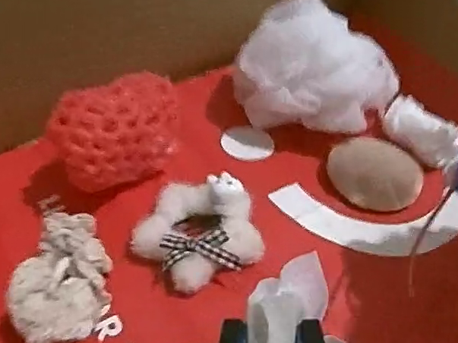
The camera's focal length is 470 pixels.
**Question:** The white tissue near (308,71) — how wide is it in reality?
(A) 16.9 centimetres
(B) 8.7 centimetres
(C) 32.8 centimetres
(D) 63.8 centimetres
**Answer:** (B)

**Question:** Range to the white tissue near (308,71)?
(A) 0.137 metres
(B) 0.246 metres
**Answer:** (B)

